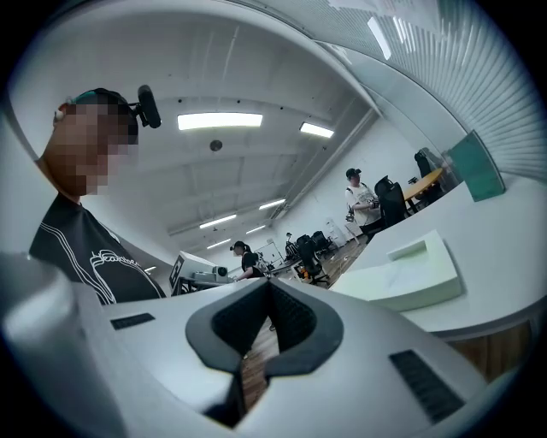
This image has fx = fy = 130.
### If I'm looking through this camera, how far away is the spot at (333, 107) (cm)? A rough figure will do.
The camera is 293 cm from the spot at (333, 107).

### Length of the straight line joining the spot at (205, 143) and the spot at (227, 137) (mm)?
Roughly 549 mm in a straight line.

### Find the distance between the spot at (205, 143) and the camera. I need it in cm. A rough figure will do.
Maybe 257 cm.

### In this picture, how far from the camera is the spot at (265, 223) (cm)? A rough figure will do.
Maybe 680 cm.

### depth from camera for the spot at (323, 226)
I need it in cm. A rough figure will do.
Approximately 546 cm.

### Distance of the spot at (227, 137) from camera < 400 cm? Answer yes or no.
Yes.

